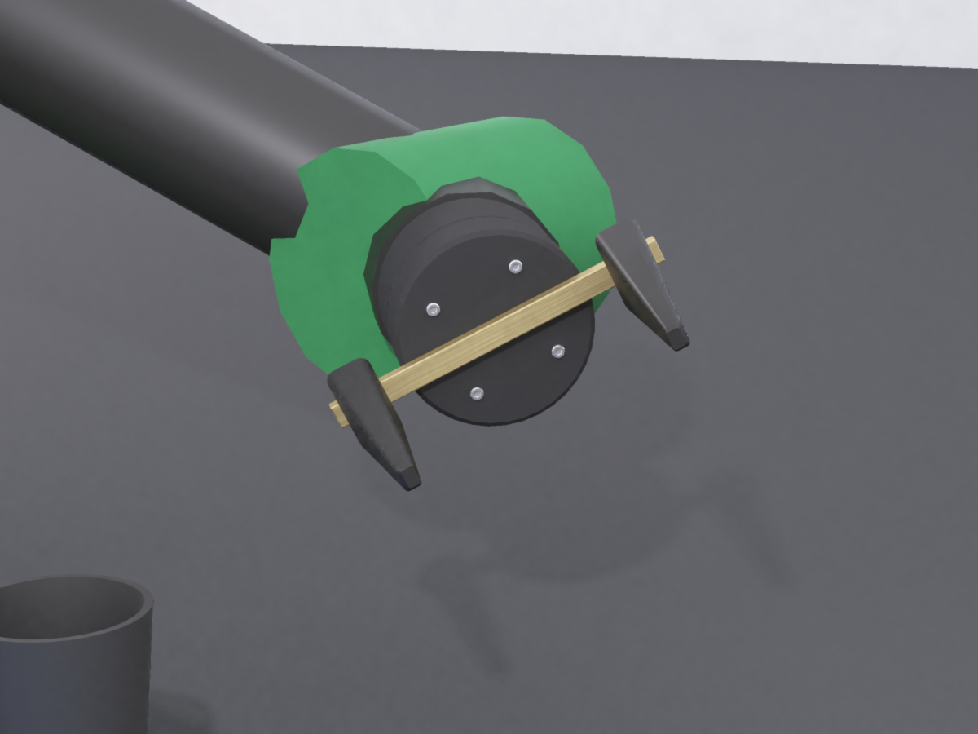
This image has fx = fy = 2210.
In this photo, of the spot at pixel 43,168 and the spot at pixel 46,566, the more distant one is the spot at pixel 43,168.
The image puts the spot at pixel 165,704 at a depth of 95.7 cm.
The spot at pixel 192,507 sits 122.8 cm from the camera.
